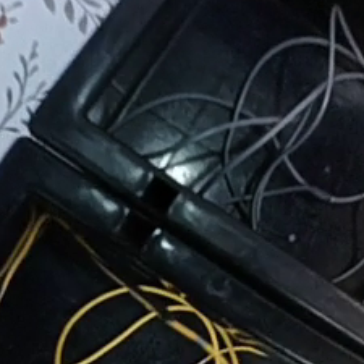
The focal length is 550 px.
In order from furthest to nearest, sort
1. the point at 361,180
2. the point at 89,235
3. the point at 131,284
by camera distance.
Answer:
1. the point at 361,180
2. the point at 131,284
3. the point at 89,235

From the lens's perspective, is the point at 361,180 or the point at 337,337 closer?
the point at 337,337

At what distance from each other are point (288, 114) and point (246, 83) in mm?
21

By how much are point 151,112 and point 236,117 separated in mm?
33

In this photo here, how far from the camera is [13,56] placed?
0.661ft

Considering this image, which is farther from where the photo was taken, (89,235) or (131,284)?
(131,284)

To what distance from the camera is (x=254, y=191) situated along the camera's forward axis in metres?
0.202

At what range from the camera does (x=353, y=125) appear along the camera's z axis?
0.218m

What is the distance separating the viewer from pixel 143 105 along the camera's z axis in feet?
0.670

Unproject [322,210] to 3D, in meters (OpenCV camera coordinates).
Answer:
(0.055, 0.011, 0.212)

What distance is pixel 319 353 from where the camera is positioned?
130mm

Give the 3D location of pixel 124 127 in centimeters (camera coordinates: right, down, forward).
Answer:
(-2.1, -2.0, 20.2)

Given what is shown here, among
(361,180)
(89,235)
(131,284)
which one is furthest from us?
(361,180)

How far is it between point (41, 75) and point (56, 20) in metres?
0.023

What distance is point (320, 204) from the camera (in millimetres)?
212

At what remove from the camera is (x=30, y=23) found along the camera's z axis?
20.4cm

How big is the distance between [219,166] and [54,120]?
0.307ft

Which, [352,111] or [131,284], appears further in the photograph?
[352,111]

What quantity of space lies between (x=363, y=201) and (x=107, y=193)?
0.422 feet

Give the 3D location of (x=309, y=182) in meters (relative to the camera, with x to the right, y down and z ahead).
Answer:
(0.050, 0.000, 0.212)

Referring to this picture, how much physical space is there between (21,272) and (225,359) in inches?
3.21

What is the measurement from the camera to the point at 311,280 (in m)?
0.130

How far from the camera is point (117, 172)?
4.90 inches
